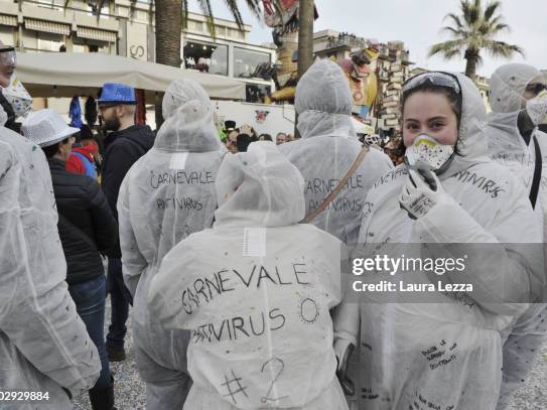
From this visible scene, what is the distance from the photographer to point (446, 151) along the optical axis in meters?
1.58

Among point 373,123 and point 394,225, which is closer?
point 394,225

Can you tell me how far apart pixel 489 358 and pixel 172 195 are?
177 cm

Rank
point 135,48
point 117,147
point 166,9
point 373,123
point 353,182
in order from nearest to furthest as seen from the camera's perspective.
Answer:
1. point 353,182
2. point 117,147
3. point 166,9
4. point 373,123
5. point 135,48

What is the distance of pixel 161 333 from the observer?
2.36 meters

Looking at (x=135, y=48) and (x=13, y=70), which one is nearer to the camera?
(x=13, y=70)

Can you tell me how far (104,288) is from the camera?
2.80m

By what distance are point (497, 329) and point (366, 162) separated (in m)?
1.20

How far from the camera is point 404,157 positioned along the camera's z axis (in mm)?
1724

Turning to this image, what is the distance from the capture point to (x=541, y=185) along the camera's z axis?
249 cm

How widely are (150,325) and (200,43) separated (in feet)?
118

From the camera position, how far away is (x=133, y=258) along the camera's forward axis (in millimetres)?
2640

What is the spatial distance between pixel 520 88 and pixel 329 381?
2117 millimetres

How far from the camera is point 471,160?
1.60 m

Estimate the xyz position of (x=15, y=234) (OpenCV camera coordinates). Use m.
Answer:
(-0.81, 0.09, 1.41)

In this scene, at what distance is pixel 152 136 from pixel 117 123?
326 mm

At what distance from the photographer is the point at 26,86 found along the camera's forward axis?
20.2 feet

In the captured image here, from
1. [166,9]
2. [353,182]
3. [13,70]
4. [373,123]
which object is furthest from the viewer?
[373,123]

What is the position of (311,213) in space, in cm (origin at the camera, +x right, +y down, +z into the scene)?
(22, 5, 250)

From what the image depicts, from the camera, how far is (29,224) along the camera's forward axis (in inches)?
57.1

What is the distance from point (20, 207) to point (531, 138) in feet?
8.83

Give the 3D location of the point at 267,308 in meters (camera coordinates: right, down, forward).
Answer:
(-0.02, 0.34, 1.43)

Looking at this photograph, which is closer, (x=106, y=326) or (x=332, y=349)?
(x=332, y=349)
